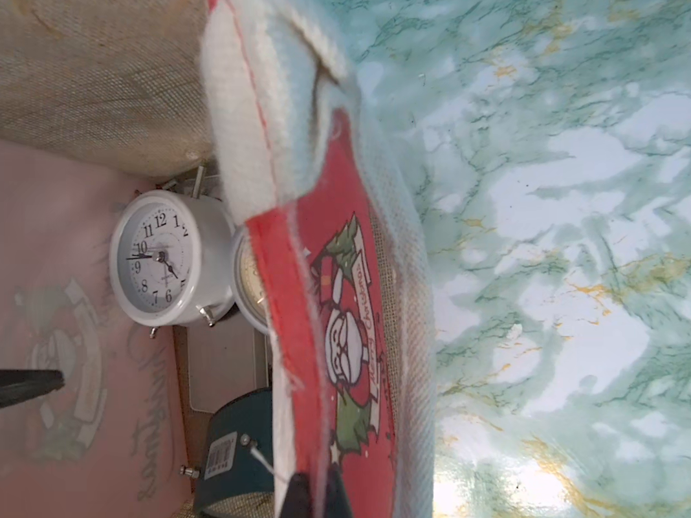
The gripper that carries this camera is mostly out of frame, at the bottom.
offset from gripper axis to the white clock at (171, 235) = left: 81 mm / down: 29 mm
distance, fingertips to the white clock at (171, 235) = 211 mm
